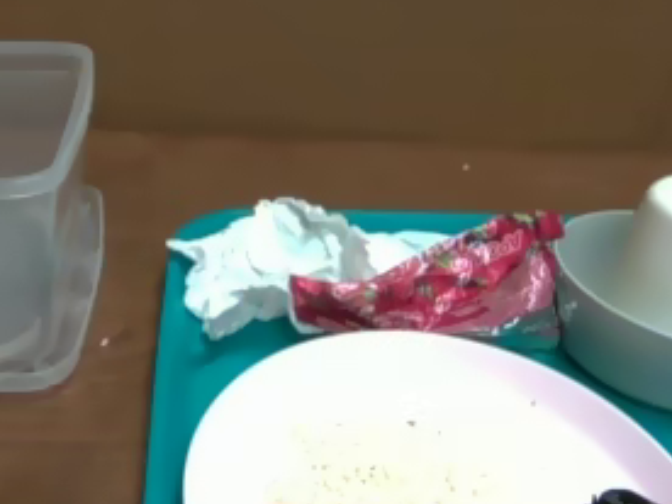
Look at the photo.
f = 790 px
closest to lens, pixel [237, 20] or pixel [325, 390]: pixel [325, 390]
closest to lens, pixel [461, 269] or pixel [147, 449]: pixel [147, 449]
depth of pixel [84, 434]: 32.5 centimetres
